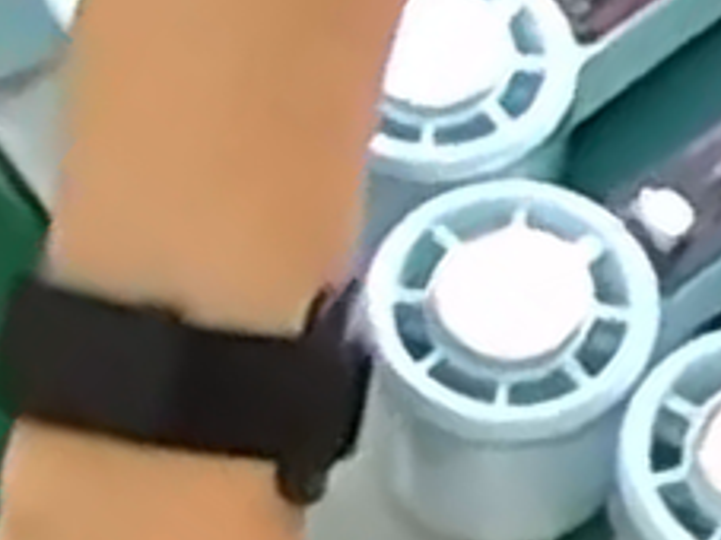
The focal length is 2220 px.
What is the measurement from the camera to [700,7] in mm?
507

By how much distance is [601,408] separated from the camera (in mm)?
418

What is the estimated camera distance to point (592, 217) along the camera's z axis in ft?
1.436

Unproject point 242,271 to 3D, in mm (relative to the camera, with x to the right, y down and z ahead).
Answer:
(-17, 0, 337)

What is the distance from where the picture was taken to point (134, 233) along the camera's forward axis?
33.7cm

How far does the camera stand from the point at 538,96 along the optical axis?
1.469ft

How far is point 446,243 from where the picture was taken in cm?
43.4

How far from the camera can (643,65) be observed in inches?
19.63

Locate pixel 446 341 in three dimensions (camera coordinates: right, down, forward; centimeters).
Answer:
(1.6, 1.4, 42.2)

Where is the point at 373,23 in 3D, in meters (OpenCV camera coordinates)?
(0.002, -0.037, 0.340)

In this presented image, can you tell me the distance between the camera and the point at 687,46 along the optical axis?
506 millimetres

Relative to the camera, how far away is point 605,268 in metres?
0.429
